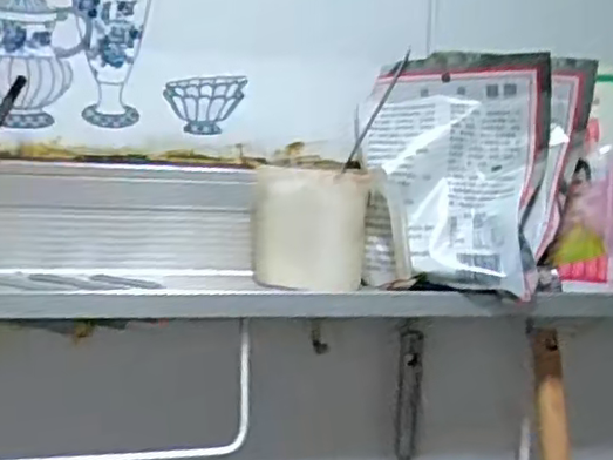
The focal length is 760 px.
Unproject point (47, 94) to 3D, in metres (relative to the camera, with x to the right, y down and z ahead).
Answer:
(-0.210, -0.110, 0.628)

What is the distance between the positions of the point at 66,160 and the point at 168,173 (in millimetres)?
83

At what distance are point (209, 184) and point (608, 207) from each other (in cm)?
32.7

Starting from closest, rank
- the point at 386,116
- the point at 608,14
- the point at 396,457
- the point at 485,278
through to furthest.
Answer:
the point at 485,278 < the point at 386,116 < the point at 396,457 < the point at 608,14

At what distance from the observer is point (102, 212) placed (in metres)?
0.65

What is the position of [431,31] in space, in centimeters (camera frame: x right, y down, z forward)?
(19.5, -30.9, 118.1)

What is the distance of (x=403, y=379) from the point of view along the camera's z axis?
2.164ft

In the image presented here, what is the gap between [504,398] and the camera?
733 millimetres

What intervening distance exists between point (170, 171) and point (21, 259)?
143 millimetres

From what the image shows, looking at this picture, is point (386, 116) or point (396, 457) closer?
point (386, 116)

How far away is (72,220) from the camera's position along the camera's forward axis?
0.65m

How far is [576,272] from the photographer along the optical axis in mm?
609

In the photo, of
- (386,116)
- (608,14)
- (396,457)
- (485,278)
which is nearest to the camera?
(485,278)

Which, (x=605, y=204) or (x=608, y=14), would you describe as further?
(x=608, y=14)

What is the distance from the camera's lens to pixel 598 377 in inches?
38.43

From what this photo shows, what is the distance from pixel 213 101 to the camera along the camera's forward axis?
652 millimetres

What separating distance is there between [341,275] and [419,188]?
0.09 metres

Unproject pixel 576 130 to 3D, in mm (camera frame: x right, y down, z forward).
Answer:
(208, -76, 581)

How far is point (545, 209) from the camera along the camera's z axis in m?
0.58

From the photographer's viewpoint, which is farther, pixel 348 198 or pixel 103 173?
pixel 103 173

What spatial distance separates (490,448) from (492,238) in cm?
27.2

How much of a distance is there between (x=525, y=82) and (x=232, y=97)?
24.2cm

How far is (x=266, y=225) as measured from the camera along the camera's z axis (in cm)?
59.8
